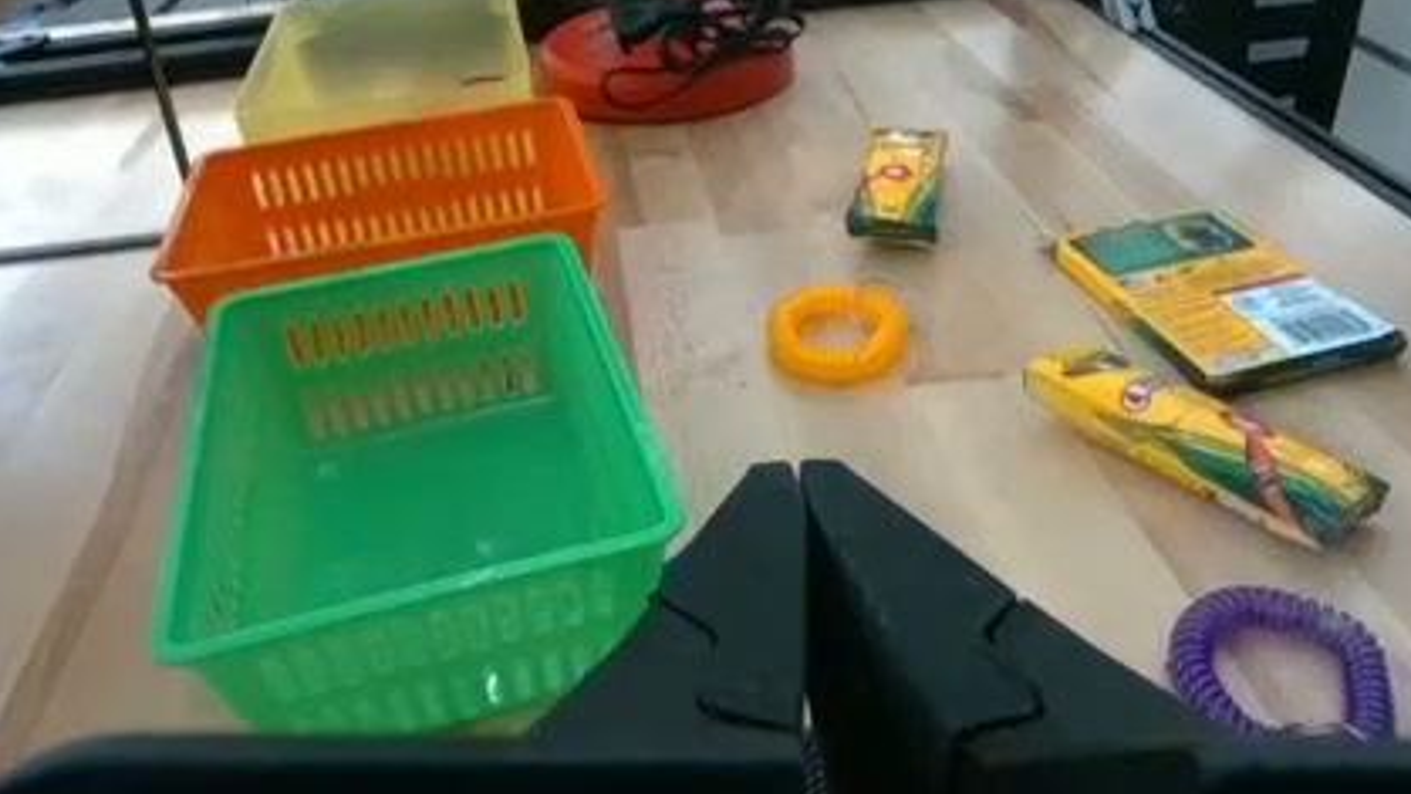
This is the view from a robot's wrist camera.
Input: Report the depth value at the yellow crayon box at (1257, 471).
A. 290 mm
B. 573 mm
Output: A.
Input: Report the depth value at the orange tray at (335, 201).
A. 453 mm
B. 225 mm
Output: A.
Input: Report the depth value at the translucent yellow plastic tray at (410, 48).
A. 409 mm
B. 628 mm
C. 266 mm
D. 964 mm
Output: B.
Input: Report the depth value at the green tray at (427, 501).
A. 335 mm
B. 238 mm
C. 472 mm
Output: A.
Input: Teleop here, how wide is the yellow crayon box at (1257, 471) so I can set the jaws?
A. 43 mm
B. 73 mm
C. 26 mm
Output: C.
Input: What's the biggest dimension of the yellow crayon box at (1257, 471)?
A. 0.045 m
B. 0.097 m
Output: B.
